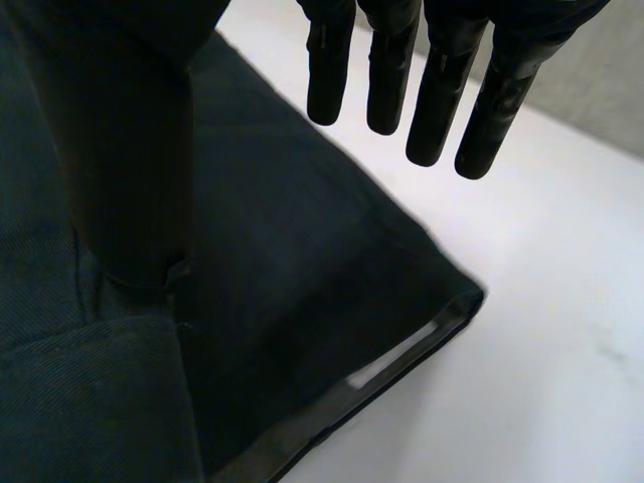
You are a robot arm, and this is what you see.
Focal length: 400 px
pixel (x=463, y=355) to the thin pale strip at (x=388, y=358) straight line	5 centimetres
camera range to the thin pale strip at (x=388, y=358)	24 centimetres
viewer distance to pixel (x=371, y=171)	39 centimetres
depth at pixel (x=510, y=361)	26 centimetres
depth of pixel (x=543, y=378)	25 centimetres
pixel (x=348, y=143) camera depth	41 centimetres
